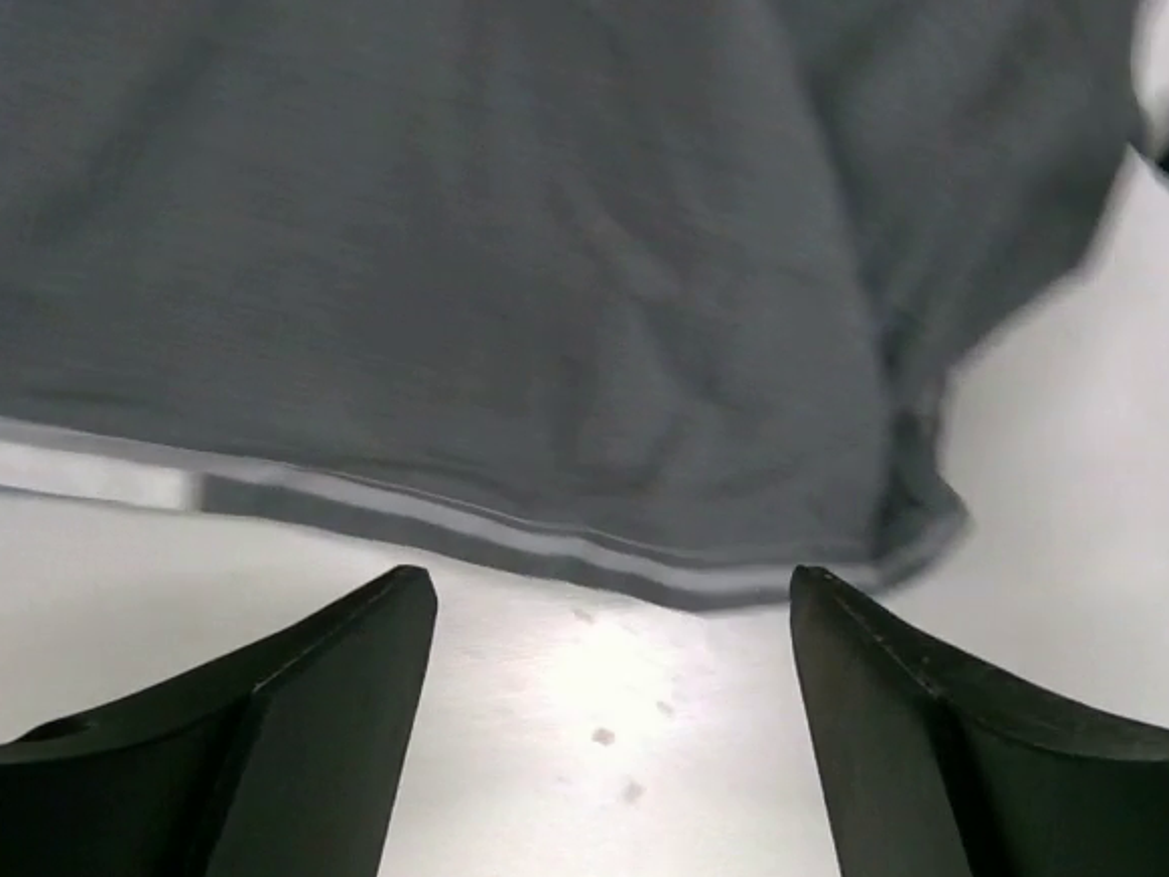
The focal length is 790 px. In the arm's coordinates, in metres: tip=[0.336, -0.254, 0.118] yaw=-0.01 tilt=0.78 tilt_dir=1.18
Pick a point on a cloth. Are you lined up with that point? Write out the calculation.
Cloth: at (601, 293)
Where the gripper would land if lowered vertically: (506, 492)
Offset right in the picture ≈ 0.030 m
Offset up in the picture ≈ 0.060 m
Picture right, in the arm's axes = (cos(yaw), sin(yaw)) = (cos(-0.01), sin(-0.01)) = (1.000, -0.010)
Picture up, in the arm's axes = (-sin(yaw), cos(yaw)) = (0.010, 1.000)
Move = offset right × picture right + offset up × picture up = 0.030 × (1.000, -0.010) + 0.060 × (0.010, 1.000) = (0.031, 0.060) m
Goal = tip + move = (0.336, -0.254) + (0.031, 0.060) = (0.367, -0.194) m
Distance to move = √(0.031² + 0.060²) = 0.068 m
Lined up (within 0.02 m)? 0.068 ≥ 0.02, so no
